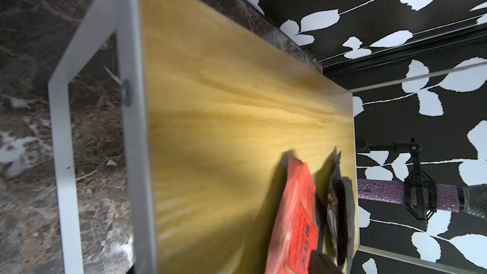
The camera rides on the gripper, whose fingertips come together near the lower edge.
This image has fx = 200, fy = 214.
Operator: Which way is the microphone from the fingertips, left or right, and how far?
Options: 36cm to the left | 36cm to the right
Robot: 36cm to the right
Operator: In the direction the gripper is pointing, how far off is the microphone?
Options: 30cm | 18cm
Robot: 18cm
